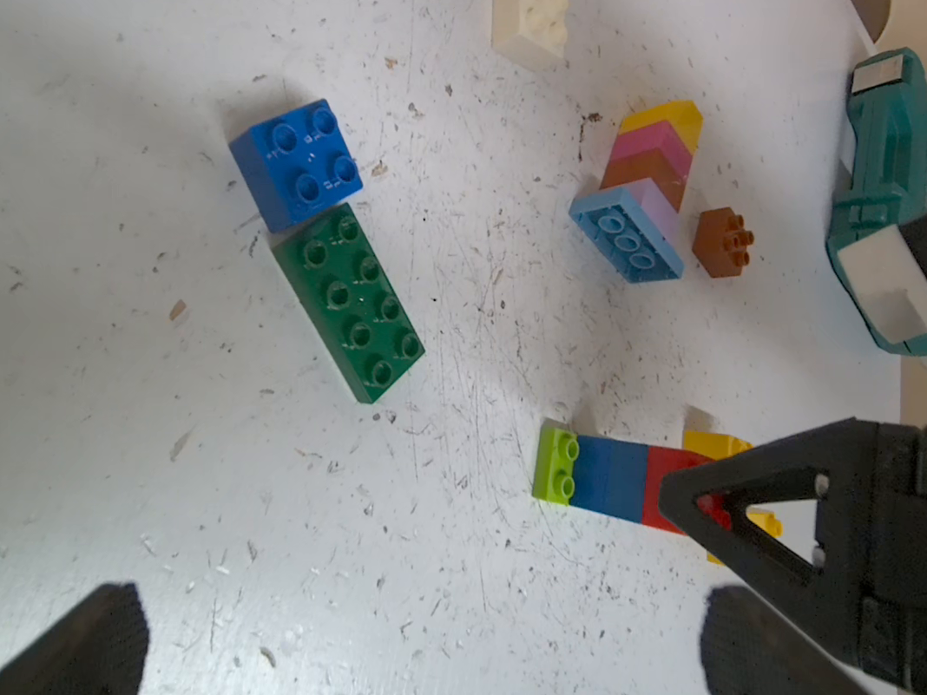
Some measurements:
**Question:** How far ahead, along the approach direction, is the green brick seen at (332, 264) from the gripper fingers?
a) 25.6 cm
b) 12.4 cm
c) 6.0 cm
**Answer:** b)

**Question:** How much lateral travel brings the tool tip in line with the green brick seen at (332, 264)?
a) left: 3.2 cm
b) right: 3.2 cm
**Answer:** a)

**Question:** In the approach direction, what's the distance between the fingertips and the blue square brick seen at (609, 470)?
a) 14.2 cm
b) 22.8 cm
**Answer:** a)

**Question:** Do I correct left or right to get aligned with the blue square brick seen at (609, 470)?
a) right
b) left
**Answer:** a)

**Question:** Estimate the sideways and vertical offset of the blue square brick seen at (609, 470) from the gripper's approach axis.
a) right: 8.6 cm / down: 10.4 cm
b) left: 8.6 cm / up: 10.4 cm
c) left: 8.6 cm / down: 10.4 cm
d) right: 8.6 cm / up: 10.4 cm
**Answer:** a)

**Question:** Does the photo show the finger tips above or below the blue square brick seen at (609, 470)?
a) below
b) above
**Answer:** a)

